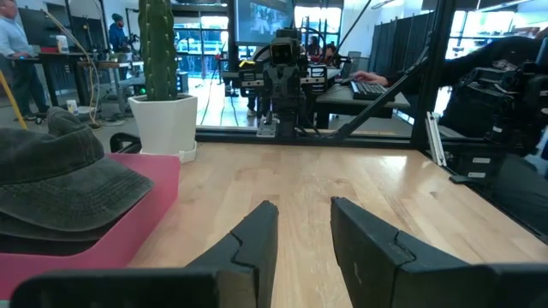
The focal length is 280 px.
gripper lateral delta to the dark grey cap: 23.5 cm left
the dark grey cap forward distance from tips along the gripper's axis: 17.0 cm
